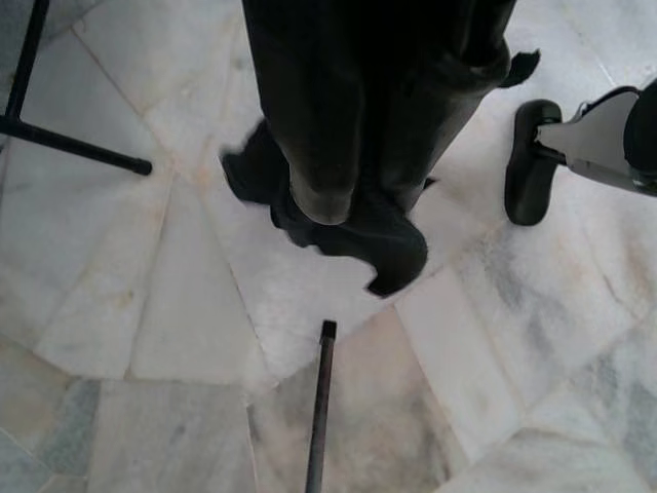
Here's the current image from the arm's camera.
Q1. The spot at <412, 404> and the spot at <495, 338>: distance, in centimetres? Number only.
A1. 16.5

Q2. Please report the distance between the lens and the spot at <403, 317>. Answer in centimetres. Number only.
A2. 62.9

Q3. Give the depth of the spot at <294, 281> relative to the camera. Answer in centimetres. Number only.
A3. 62.1

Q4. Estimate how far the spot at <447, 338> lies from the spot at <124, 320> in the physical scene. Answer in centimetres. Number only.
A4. 49.0

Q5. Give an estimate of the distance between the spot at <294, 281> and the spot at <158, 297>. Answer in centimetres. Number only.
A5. 20.4

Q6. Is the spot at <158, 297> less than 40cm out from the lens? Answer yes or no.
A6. No

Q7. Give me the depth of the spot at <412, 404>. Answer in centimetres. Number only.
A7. 63.8

